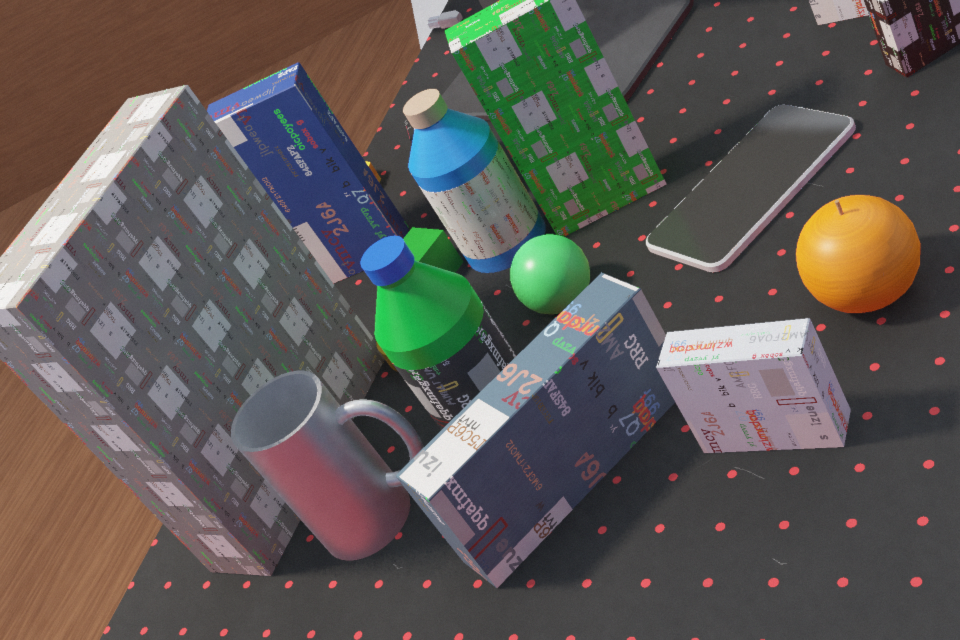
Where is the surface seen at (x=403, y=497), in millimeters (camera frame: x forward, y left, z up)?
(873, 51, -117)

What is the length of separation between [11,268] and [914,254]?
532mm

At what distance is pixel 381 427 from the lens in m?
0.952

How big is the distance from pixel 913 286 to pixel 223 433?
44.7 cm

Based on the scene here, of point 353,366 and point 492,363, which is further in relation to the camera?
point 353,366

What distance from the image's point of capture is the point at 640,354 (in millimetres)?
801

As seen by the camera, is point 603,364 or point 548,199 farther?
point 548,199

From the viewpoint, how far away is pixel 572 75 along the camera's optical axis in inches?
36.78

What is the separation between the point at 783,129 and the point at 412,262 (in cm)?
33.3

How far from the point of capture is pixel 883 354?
0.780m

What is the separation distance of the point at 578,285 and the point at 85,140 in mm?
3093

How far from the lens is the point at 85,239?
78.2 centimetres

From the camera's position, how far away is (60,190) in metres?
0.830

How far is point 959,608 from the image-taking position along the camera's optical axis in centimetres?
64.2

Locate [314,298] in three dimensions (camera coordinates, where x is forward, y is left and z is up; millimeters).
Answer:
(947, 119, 15)

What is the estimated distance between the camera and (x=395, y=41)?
3.401 meters
